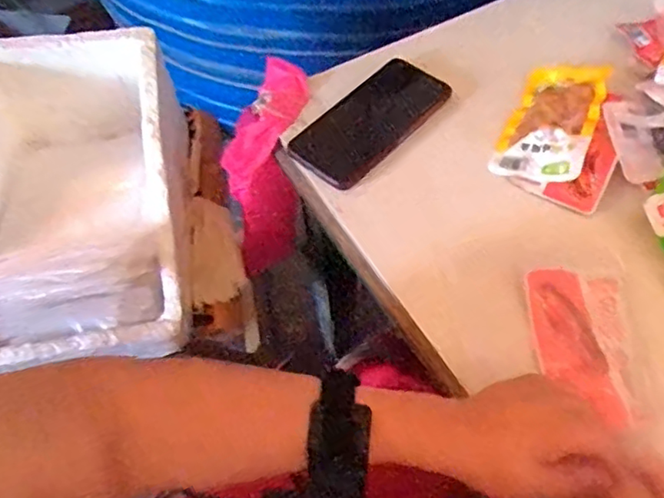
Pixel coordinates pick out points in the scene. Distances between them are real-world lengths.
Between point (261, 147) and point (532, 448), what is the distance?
364 mm

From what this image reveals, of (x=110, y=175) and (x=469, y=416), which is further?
(x=110, y=175)

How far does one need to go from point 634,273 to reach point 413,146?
0.221 meters

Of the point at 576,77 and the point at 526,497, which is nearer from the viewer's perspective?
the point at 526,497

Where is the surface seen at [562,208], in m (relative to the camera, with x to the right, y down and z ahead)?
(0.199, -0.035, 0.507)

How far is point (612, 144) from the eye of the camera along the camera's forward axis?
0.521 metres

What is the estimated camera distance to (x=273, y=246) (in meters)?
0.641

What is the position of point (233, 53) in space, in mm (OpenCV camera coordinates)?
(-169, -338, 1049)

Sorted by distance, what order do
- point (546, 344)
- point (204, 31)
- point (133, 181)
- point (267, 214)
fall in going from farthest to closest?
point (204, 31)
point (133, 181)
point (267, 214)
point (546, 344)

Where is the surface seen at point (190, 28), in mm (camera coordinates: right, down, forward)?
(-232, -365, 1008)

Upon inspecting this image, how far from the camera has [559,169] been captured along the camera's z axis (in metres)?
0.515

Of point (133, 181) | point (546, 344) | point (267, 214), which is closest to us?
point (546, 344)

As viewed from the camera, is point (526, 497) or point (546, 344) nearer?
point (526, 497)

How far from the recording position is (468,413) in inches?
14.27

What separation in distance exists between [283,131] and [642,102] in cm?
33.3

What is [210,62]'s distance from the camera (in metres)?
1.070

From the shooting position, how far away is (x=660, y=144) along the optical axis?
51.4 centimetres

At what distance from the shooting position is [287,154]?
22.15 inches

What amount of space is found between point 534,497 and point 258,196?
1.234 feet

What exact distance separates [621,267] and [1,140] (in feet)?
2.169

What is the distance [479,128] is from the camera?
22.21 inches

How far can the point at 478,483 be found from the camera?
357 mm

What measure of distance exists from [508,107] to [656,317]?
0.247 m
